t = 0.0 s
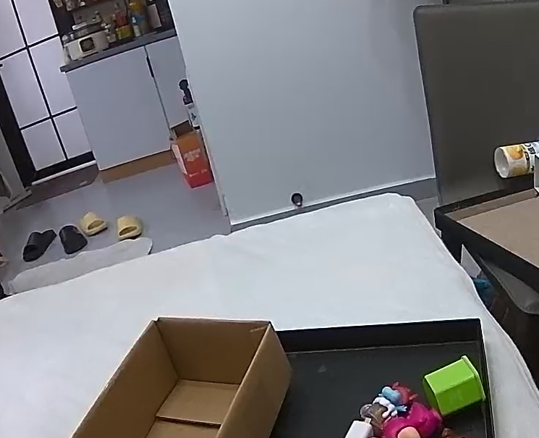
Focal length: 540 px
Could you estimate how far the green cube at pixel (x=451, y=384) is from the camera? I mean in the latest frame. 486 mm
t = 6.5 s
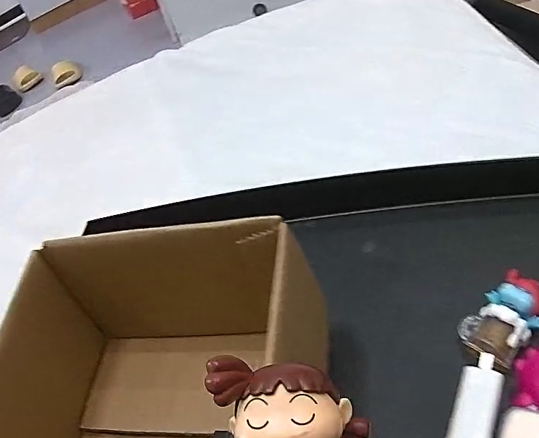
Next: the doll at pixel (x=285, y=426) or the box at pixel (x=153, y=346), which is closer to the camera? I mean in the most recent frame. the doll
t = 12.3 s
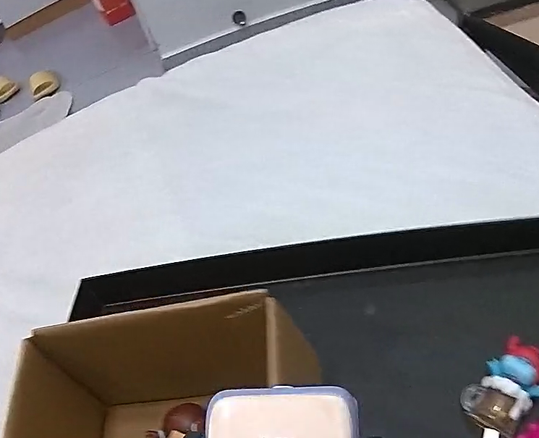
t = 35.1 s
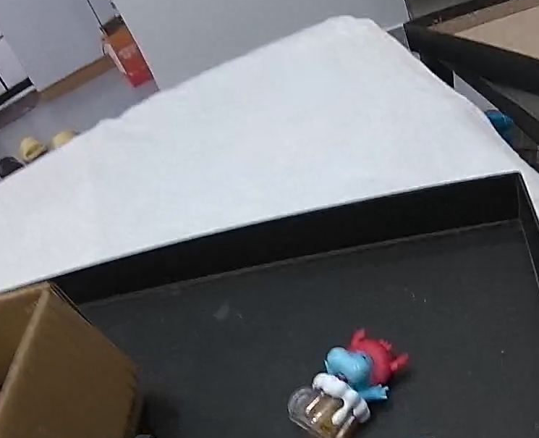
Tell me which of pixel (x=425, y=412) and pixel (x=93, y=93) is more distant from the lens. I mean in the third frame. pixel (x=93, y=93)
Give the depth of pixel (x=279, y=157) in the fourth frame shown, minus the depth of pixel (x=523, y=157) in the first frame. -500 mm
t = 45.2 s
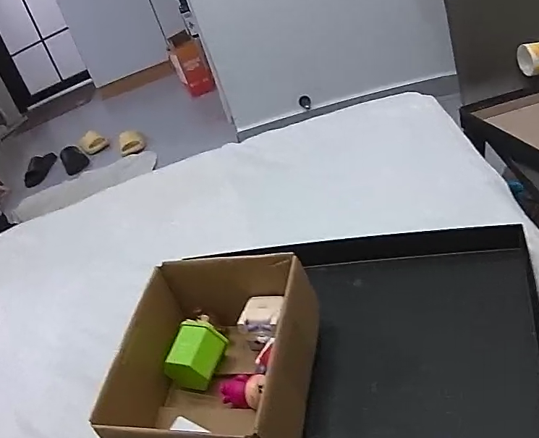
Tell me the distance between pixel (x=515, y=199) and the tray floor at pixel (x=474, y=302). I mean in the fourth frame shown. 68 mm
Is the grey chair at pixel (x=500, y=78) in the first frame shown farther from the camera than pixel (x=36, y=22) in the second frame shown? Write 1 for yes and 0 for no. 0
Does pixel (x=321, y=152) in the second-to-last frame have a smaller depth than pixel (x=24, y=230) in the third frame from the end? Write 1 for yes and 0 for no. 1
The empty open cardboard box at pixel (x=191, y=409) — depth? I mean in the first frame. 593 mm
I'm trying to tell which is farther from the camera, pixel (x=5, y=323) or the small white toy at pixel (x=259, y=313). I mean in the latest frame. pixel (x=5, y=323)
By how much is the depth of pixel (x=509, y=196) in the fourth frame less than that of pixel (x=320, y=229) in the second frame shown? 95 mm
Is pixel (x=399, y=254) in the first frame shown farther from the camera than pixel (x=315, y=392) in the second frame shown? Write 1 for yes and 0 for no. 1
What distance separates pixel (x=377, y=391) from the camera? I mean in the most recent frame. 473 mm
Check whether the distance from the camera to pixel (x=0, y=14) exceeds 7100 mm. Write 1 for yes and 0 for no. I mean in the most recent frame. 0
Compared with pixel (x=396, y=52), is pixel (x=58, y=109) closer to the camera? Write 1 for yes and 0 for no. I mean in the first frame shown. 0
